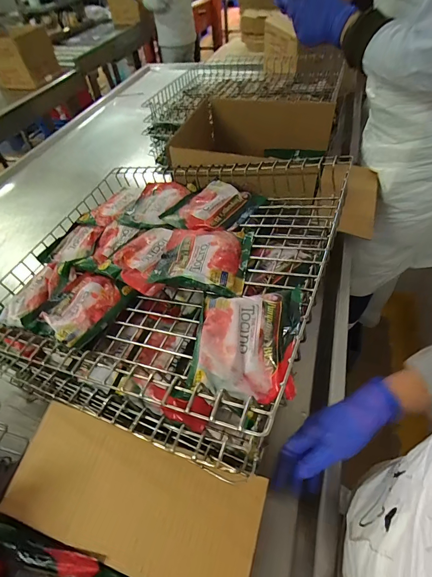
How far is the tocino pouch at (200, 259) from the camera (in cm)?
46.7
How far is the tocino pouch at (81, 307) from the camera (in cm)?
46.9
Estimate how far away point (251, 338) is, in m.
0.342
